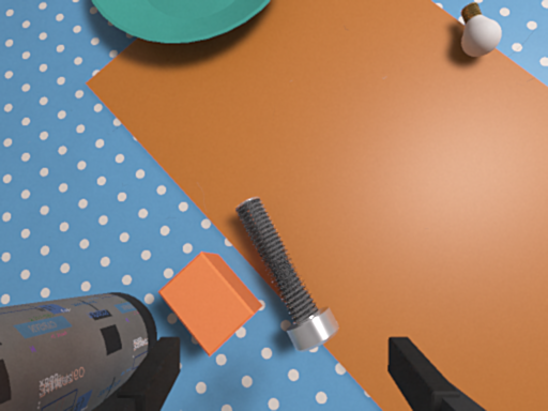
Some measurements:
what is distance of the bulb seen at [478, 31] to the camera
Measure in cm. Tell me briefly.
=> 22.5 cm from the camera.
Could you estimate how far the bolt seen at [299, 302] is from the camera (cm)? Tell me briefly.
=> 20.1 cm from the camera.
I'd like the distance from the camera to the spot at pixel [505, 247]. Measure in cm. Tell me briefly.
=> Roughly 21.8 cm.
how far is it the bulb seen at [478, 31] to the block seen at [210, 300]
Measure in cm. Tell me briefly.
=> Looks like 25.7 cm.
More than 27 cm between the camera and the block seen at [210, 300]? (yes/no)
=> No
Is the spot at pixel [386, 231] or is the spot at pixel [229, 55] the farther one from the camera? Answer in a sentence.
=> It would be the spot at pixel [229, 55].
Distance of the bolt seen at [299, 302] relative to the spot at pixel [229, 55] (cm)? Tell me briefly.
=> ~20.2 cm
